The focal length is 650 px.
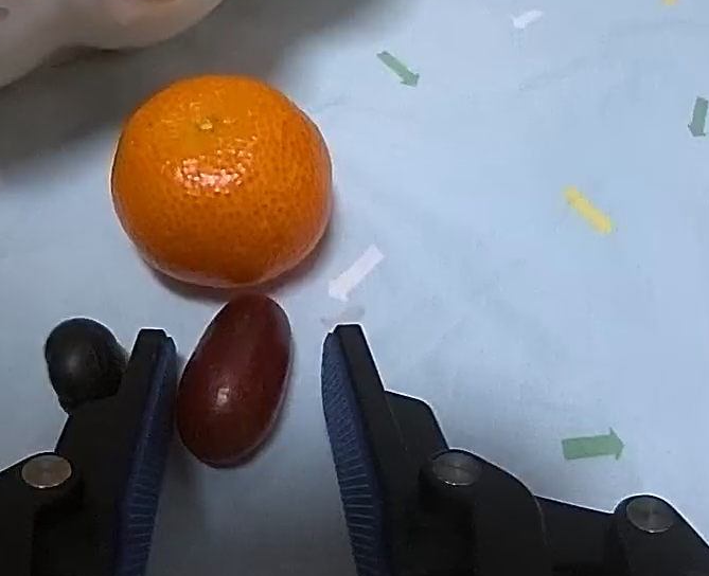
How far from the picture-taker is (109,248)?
14.0cm

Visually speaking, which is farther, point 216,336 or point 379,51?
point 379,51

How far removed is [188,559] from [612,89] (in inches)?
6.44

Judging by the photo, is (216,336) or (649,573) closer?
(649,573)

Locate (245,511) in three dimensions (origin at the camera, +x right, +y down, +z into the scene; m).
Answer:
(-0.019, 0.042, 0.115)

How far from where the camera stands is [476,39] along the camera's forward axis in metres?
0.184

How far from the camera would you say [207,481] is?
11.7 cm

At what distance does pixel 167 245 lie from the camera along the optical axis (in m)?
0.120

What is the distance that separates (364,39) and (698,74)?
0.359 feet

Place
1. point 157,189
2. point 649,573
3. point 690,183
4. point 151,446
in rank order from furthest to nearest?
point 690,183 → point 157,189 → point 151,446 → point 649,573

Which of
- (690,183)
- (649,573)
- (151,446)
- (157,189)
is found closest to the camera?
(649,573)

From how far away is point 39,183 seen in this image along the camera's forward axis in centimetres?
14.6

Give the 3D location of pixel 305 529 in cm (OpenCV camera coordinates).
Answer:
(-0.8, 4.5, 11.5)

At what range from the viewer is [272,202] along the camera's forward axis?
0.387 feet

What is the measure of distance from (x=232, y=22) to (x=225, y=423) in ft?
0.410

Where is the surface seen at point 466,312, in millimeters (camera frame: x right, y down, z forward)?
(24, 6, 139)

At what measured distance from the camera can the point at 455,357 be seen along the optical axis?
0.133 metres

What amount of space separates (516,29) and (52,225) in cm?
14.7

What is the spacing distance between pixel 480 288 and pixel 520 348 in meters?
0.016

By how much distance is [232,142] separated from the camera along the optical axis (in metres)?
0.117

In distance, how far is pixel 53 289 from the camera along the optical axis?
133 millimetres

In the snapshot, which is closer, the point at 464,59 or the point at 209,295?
the point at 209,295

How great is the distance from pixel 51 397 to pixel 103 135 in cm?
7.1
